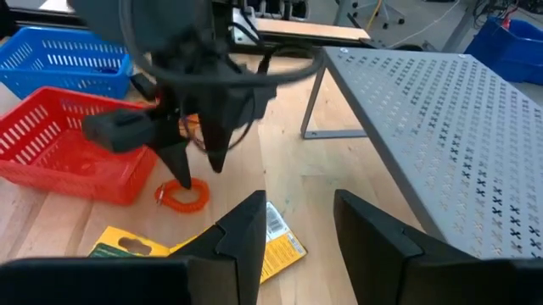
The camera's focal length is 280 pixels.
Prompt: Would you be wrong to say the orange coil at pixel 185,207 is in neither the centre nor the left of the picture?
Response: yes

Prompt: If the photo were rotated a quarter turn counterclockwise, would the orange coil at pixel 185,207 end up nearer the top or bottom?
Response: bottom

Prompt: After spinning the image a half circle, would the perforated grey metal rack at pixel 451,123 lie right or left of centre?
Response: left

